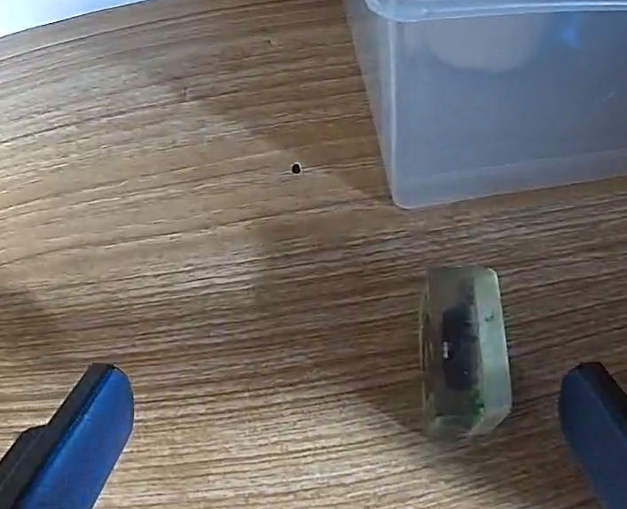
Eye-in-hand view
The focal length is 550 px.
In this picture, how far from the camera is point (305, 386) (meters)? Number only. 0.135
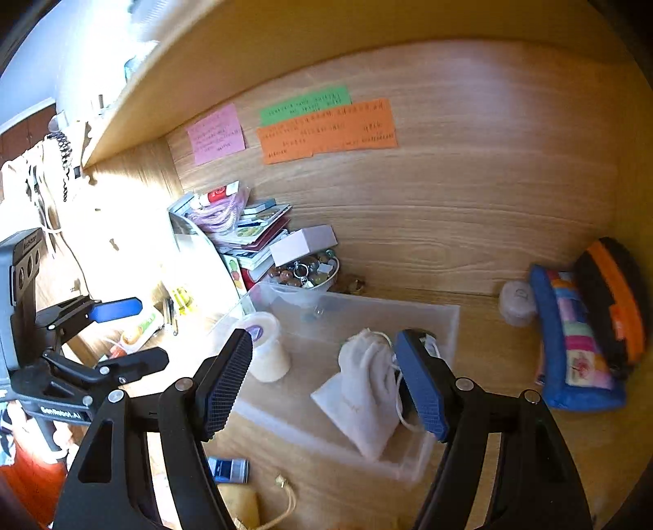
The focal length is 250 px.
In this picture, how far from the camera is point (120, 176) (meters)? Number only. 0.357
